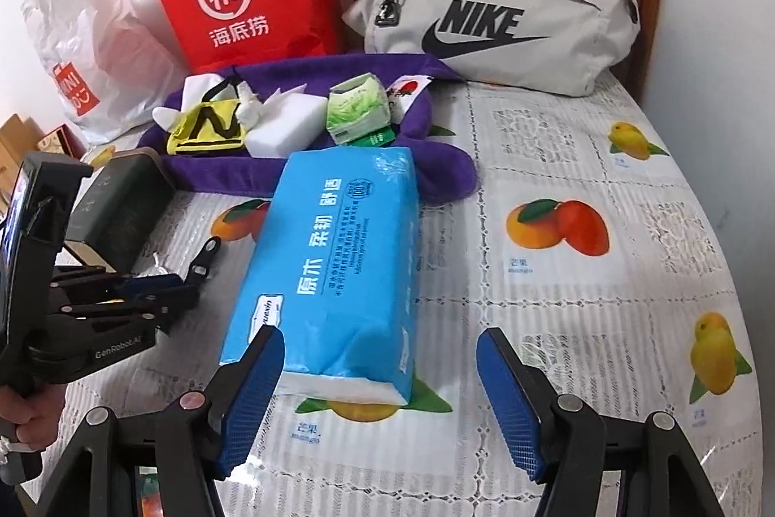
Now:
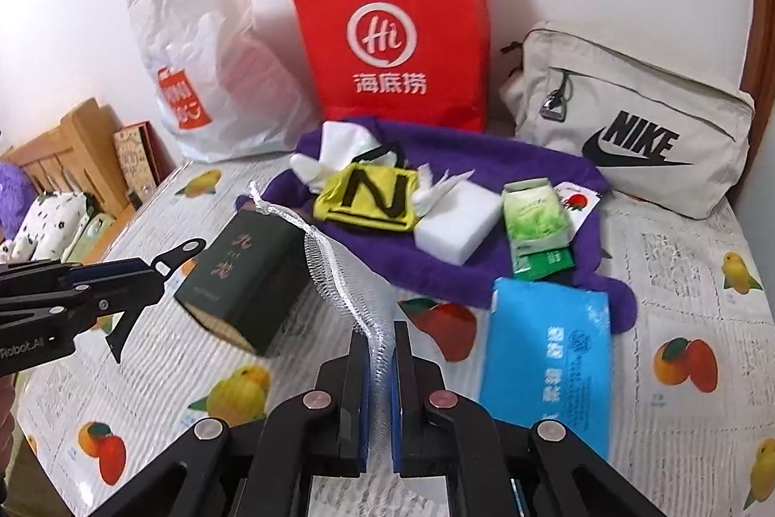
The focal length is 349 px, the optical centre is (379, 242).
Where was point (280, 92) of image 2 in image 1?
[153, 63]
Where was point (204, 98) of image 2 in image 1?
[90, 82]
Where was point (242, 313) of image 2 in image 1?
[99, 235]
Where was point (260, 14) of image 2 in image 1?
[137, 3]
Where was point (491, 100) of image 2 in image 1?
[346, 30]
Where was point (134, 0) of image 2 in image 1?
[28, 14]
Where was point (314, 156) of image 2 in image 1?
[176, 108]
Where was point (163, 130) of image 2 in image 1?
[72, 126]
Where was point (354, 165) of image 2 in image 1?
[202, 104]
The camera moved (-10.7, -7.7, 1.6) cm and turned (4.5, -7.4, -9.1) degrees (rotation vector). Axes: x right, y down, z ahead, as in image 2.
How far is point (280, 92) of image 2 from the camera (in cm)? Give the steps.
Same point in image 1: (153, 63)
Lens distortion: too large to triangulate
Depth by eye ≈ 44.0 cm
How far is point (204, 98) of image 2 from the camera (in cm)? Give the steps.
Same point in image 1: (90, 82)
Lens distortion: too large to triangulate
Depth by eye ≈ 38.6 cm
